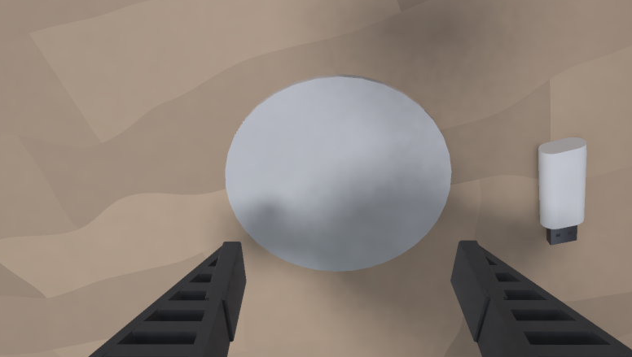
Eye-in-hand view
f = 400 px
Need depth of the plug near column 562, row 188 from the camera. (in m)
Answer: Around 0.173m
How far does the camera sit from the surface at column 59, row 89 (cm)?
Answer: Around 16.9cm
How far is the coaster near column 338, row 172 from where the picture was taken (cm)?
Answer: Around 18.0cm
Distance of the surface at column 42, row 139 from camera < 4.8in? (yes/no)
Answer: No
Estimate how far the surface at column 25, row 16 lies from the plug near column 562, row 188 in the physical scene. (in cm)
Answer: Around 22.9cm
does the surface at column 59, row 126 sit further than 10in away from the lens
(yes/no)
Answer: No
